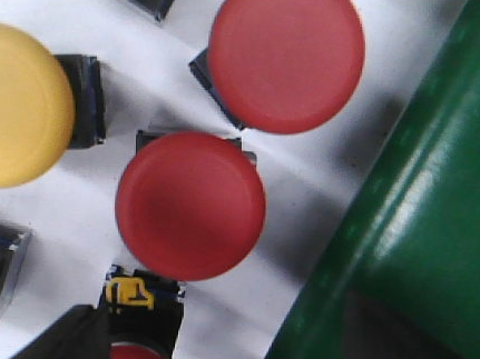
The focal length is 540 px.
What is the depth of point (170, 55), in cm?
20.2
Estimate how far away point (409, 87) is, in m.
0.210
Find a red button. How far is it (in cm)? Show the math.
Location: (286, 41)
Opposite edges: (208, 51), (363, 51)
Span in pixels = 363 - 208 = 155 px
True span ~ 3.7 cm
Distance = focal length * true span / span in pixels = 540 * 3.7 / 155 = 12.9 cm
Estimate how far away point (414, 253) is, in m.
0.149
